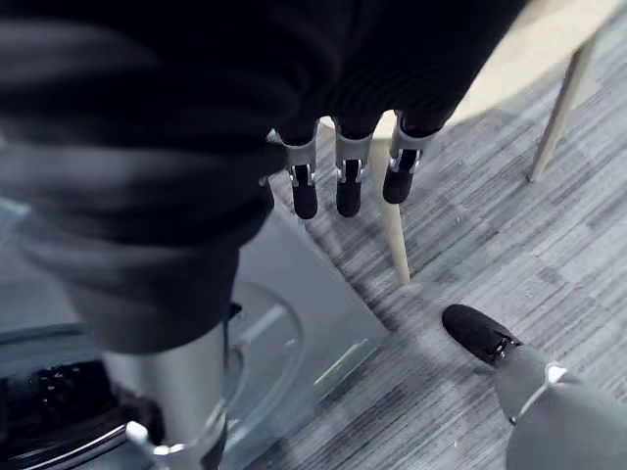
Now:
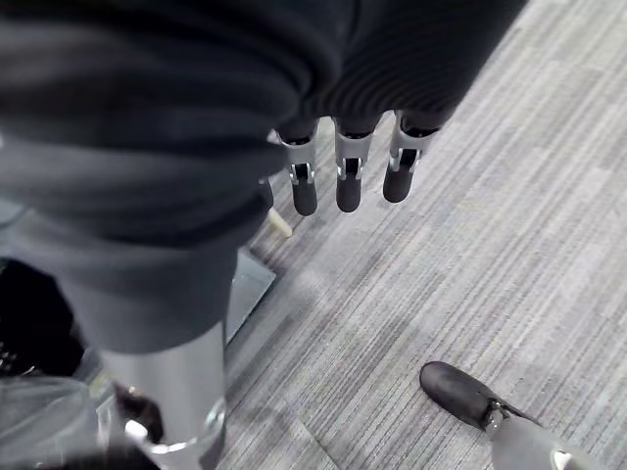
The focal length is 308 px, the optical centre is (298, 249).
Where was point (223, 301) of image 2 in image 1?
on the gripper
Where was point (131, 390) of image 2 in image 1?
on the gripper
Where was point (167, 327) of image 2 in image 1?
on the gripper
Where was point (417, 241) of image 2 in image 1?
[583, 341]
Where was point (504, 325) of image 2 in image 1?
out of view
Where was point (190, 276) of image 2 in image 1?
on the gripper
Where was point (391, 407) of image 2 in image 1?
out of view
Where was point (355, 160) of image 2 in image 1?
on the gripper
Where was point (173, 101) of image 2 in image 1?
on the gripper
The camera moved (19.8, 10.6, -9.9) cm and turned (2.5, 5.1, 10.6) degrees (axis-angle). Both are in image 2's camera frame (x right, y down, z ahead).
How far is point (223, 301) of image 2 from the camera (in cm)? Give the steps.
Same point in image 1: it moves with the camera, so can't triangulate
Estimated depth: about 7.6 cm
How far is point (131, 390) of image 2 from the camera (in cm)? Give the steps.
Same point in image 1: it moves with the camera, so can't triangulate
Estimated depth: about 7.3 cm
